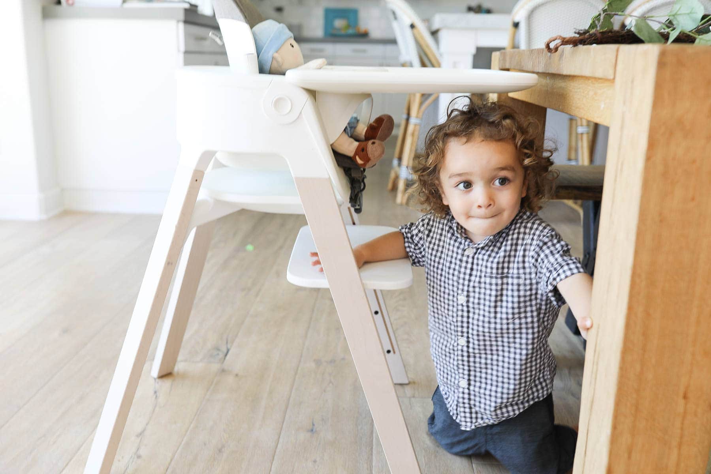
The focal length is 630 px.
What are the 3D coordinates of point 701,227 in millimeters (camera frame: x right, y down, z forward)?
(321, -9, 581)

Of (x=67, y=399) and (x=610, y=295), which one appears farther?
(x=67, y=399)

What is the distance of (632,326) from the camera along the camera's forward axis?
606 mm

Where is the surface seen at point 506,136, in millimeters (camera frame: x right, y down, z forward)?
(225, -149, 935)

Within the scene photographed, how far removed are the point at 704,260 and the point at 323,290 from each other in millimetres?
1325

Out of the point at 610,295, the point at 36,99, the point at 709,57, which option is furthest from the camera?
the point at 36,99

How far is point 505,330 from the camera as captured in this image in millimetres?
1000

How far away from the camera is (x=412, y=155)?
282cm

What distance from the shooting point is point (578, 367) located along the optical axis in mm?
1404

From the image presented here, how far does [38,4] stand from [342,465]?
2.31 metres

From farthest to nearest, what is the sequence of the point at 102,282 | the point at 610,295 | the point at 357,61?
1. the point at 357,61
2. the point at 102,282
3. the point at 610,295

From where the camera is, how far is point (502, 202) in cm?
94

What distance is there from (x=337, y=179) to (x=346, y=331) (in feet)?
0.70

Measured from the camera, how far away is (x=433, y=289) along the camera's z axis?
1.07 m

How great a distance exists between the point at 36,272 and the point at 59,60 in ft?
3.60

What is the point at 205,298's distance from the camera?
1.76m

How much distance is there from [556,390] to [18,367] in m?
1.14

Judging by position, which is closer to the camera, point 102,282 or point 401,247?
point 401,247

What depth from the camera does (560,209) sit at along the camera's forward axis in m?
2.89

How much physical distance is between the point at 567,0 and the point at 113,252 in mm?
1805

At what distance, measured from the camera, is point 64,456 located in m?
1.06

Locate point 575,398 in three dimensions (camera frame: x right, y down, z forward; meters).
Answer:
(0.45, 0.33, 1.28)

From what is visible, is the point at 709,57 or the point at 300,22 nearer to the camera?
the point at 709,57
